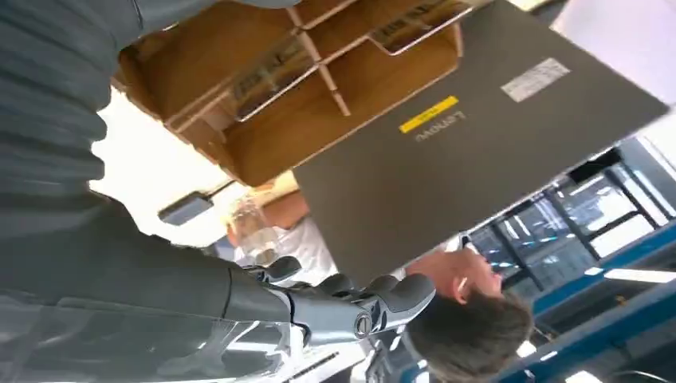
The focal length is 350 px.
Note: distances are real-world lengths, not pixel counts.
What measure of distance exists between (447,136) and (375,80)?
149 mm

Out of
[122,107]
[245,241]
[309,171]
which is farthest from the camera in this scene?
[245,241]

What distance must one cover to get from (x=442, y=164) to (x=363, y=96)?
0.145 meters

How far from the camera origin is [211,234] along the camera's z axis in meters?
0.693

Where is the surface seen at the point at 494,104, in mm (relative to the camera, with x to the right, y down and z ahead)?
(175, -101, 385)

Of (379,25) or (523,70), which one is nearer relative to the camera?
(379,25)

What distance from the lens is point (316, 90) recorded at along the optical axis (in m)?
0.279

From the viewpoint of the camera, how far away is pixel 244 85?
212 mm

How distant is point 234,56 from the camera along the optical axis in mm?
215

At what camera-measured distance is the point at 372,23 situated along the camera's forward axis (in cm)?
22.6

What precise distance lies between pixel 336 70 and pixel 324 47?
5.7cm

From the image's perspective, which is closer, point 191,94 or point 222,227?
point 191,94

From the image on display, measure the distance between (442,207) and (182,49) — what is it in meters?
0.269

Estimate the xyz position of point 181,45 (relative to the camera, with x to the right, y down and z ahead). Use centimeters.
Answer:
(-10.4, -9.9, 22.7)

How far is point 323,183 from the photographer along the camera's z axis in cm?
41.0

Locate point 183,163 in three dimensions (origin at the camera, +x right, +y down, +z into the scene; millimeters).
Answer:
(-199, -40, 443)

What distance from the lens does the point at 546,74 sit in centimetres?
37.9

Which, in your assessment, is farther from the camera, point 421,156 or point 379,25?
point 421,156

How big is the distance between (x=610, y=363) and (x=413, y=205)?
3789mm

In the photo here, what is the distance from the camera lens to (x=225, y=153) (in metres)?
0.274

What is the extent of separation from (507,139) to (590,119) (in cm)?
7.9

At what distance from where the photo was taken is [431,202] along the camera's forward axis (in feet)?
1.184

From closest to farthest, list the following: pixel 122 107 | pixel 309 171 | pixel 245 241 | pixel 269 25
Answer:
1. pixel 269 25
2. pixel 122 107
3. pixel 309 171
4. pixel 245 241
